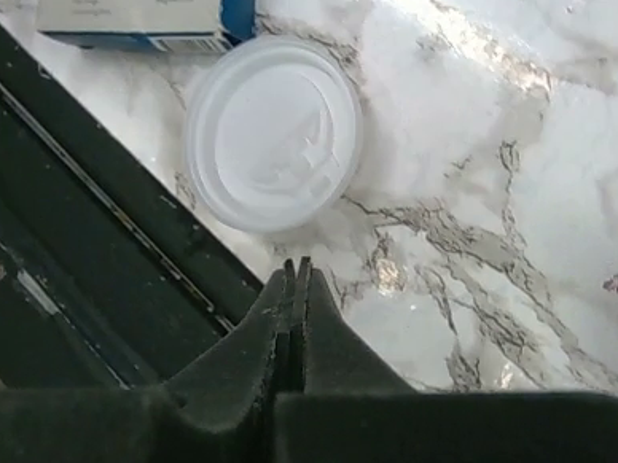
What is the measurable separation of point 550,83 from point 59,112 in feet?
0.891

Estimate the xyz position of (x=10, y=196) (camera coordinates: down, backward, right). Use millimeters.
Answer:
(-21, -378, -179)

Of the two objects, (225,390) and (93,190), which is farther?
(93,190)

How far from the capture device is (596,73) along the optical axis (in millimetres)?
256

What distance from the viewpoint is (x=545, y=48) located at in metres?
0.264

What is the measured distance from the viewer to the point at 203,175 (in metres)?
0.310

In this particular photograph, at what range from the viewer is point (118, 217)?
356mm

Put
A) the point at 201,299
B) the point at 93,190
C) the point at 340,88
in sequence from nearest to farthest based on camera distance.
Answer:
1. the point at 340,88
2. the point at 201,299
3. the point at 93,190

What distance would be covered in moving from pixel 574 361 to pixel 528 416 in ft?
0.839

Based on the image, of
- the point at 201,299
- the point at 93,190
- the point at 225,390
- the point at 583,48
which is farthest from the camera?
the point at 93,190

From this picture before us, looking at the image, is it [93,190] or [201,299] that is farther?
[93,190]

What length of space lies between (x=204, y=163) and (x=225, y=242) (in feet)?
0.141

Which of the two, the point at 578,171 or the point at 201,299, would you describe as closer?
the point at 578,171

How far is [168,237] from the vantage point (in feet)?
1.128

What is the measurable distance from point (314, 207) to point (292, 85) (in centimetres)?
6.1

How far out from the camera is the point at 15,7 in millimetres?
374

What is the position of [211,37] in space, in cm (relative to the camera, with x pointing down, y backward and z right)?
(-9.2, -29.2, -4.6)

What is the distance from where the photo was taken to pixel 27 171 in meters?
0.374

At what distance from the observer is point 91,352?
35.4 centimetres

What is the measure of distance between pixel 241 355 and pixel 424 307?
204mm

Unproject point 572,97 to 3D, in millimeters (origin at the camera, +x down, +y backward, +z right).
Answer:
(-57, -260, 112)

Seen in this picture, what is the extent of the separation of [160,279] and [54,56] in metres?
0.147

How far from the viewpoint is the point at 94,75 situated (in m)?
0.354
